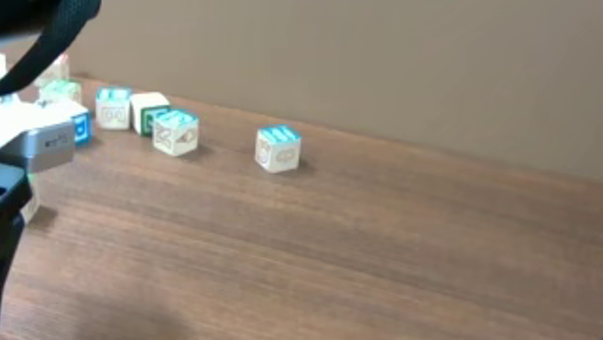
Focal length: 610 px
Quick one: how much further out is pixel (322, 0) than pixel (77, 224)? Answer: 5.9in.
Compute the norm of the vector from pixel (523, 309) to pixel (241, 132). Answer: 12.5in.
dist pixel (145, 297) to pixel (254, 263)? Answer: 3.1in.
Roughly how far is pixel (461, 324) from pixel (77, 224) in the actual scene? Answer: 10.9in.
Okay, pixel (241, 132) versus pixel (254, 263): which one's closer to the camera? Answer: Pixel (254, 263).
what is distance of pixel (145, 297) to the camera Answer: 15.1in.
